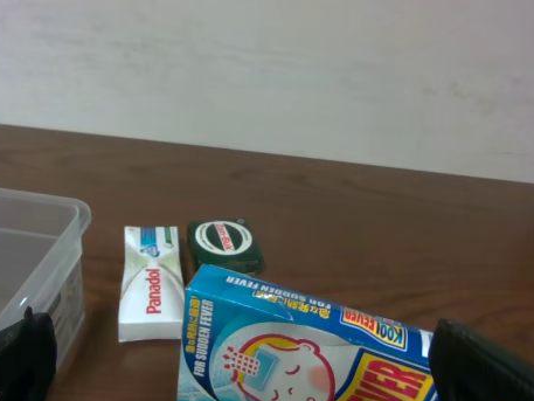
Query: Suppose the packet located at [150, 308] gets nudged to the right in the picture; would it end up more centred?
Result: yes
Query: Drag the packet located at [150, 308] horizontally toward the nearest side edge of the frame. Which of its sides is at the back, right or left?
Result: right
